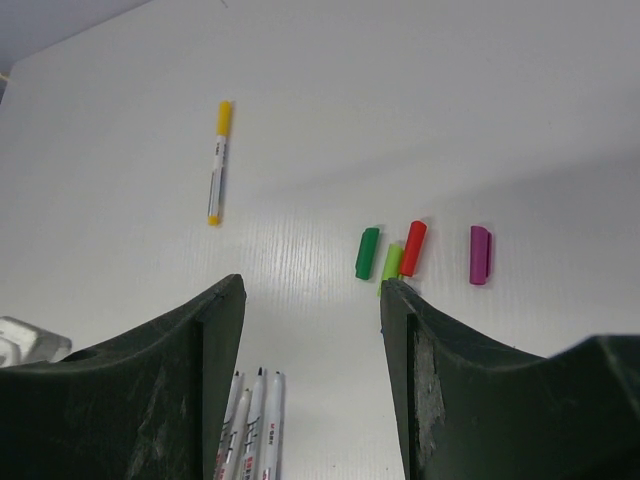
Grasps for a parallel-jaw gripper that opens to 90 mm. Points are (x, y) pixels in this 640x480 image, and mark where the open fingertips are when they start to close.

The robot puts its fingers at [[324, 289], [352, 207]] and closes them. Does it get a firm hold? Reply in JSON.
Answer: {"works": false, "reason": "misses"}

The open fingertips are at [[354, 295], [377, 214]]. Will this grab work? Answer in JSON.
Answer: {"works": true}

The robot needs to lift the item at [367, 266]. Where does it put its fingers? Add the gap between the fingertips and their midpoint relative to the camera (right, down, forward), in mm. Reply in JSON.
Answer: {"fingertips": [[361, 293], [373, 218]], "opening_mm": 62, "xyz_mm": [32, 14, 318]}

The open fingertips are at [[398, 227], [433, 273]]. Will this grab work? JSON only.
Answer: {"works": true}

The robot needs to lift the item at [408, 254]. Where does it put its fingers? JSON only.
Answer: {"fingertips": [[391, 298], [427, 202]]}

